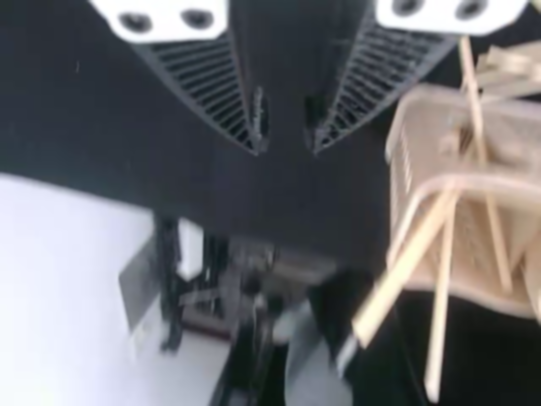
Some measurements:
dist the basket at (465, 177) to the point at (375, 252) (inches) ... 8.1
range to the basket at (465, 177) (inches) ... 8.3
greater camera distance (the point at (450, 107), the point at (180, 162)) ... point at (180, 162)
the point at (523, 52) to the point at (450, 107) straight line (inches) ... 2.5
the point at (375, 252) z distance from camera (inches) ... 15.9
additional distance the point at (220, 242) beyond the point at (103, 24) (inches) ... 21.4
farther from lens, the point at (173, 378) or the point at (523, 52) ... point at (173, 378)
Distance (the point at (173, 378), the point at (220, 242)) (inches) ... 17.3
